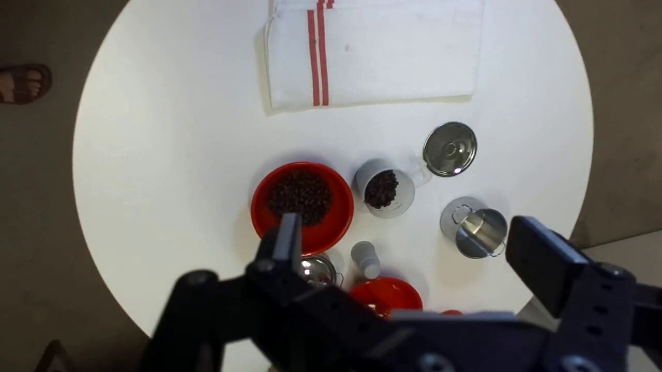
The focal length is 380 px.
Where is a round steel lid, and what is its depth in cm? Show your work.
Position in the image: (449, 150)
Edges: (425, 161), (475, 137)
Size in pixels = sqrt((475 - 425)^2 + (161 - 137)^2) = 55 px
True size ≈ 9.1 cm
Distance = focal length * true size / size in pixels = 380 * 9.1 / 55 = 62.9 cm
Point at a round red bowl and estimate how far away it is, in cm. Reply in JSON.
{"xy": [320, 236], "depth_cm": 63.2}
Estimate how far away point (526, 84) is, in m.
0.641
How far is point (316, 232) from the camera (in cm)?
64.1
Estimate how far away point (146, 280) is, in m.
0.656
